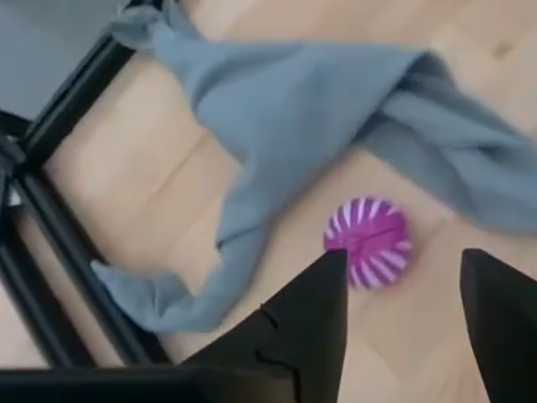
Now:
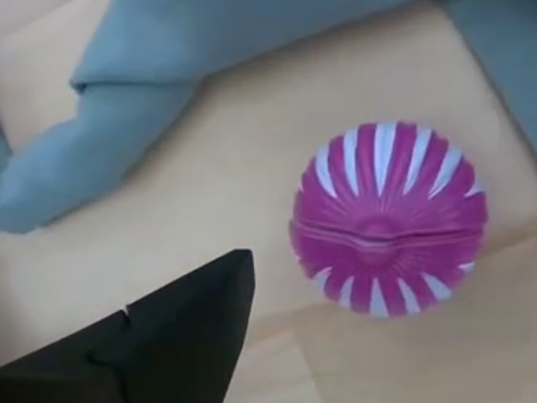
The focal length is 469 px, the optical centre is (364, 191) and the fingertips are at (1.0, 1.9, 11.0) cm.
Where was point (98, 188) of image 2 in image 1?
[240, 289]
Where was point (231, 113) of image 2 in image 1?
[287, 232]
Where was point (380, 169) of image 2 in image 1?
[347, 217]
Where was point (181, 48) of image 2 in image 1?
[258, 208]
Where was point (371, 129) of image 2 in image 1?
[342, 206]
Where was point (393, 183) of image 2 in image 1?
[354, 220]
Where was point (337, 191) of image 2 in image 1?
[333, 234]
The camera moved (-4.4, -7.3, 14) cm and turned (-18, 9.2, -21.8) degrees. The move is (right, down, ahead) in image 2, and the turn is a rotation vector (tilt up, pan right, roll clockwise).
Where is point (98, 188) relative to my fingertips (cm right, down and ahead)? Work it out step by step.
In image 1: (240, 289)
Lens distortion: small
Without the rotation = (240, 289) rotated by (18, -9.2, 21.8) degrees = (155, 73)
Parallax in y = 73 - 188 = -115 px
Pixels from centre = 73 - 191 = -118 px
Depth = (focal length * move down - pixels from centre * move ahead) / parallax = (469 * (-7.3) - (-118) * 14) / (-115) = (-3423.7 - (-1652)) / (-115) = -1771.7 / (-115) = 15.4 cm
Right of the camera = (x - centre x) * depth / focal length = (98 - 364) * 15.4 / 469 = -8.7 cm
Down from the camera = (y - centre y) * depth / focal length = (188 - 191) * 15.4 / 469 = -0.1 cm
From the fingertips = (right, down, depth) - fingertips = (-8.7, -0.1, 15.4) - (1.0, 1.9, 11.0) = (-9.7, -2.0, 4.4) cm
If I closed now, would that point be between the fingertips? no
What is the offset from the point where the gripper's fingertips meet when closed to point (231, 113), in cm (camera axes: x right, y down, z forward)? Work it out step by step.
In image 1: (287, 232)
Lens distortion: small
Without the rotation = (287, 232) rotated by (18, -9.2, 21.8) degrees = (223, 35)
Parallax in y = 35 - 113 = -78 px
Pixels from centre = 35 - 191 = -156 px
Depth = (focal length * move down - pixels from centre * move ahead) / parallax = (469 * (-7.3) - (-156) * 14) / (-78) = (-3423.7 - (-2184)) / (-78) = -1239.7 / (-78) = 15.9 cm
Right of the camera = (x - centre x) * depth / focal length = (231 - 364) * 15.9 / 469 = -4.5 cm
Down from the camera = (y - centre y) * depth / focal length = (113 - 191) * 15.9 / 469 = -2.6 cm
From the fingertips = (right, down, depth) - fingertips = (-4.5, -2.6, 15.9) - (1.0, 1.9, 11.0) = (-5.5, -4.5, 4.9) cm
If I closed now, would that point be between the fingertips? no
